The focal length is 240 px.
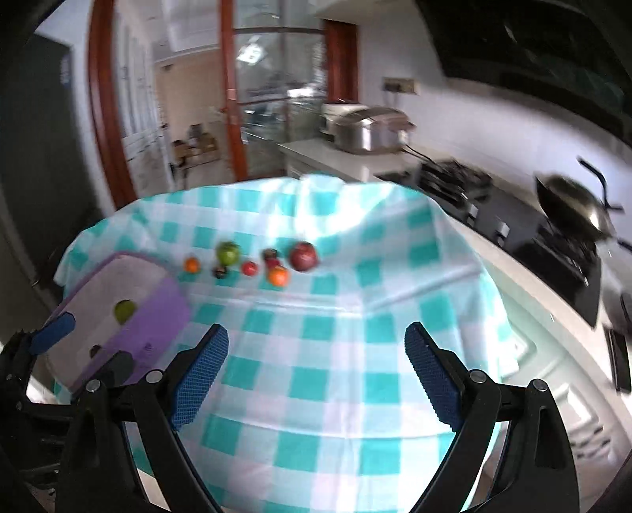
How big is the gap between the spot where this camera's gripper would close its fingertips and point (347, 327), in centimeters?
31.6

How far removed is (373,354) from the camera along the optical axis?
382 millimetres

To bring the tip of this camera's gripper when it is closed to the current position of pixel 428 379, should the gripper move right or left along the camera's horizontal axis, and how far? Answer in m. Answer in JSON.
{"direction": "right", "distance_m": 0.046}

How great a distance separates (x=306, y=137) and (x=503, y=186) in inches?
50.56

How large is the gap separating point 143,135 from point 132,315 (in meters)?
2.280

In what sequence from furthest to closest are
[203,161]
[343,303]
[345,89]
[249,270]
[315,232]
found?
[203,161] → [345,89] → [315,232] → [249,270] → [343,303]

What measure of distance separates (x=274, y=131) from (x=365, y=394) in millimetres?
1587

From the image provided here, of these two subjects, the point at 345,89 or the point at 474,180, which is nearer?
the point at 474,180

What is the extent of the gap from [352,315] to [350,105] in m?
1.127

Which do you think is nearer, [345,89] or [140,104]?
[345,89]

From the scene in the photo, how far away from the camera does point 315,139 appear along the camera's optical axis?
4.381 ft

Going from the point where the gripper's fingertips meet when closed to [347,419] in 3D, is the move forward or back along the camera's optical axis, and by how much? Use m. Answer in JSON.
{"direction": "forward", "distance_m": 0.165}

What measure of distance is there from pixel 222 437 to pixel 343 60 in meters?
1.849

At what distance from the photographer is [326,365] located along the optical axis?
0.370 m

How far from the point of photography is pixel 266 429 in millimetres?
282

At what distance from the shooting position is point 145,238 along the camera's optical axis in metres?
0.547

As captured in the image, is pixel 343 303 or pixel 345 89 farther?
pixel 345 89

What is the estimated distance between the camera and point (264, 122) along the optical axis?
4.476ft

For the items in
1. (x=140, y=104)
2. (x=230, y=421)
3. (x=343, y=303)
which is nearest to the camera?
(x=230, y=421)

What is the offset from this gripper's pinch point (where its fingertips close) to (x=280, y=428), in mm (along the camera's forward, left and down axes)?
(155, 53, 199)

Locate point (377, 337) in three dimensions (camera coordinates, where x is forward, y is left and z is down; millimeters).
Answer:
(405, -105, 132)

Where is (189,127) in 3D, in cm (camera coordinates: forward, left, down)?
(432.4, 288.3, -306.2)

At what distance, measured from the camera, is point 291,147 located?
1.191m

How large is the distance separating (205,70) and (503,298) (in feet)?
19.419

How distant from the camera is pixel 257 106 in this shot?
49.83 inches

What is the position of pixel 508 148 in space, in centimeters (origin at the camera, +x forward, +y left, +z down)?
(67.8, -77.5, -46.2)

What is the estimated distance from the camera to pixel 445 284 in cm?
33.0
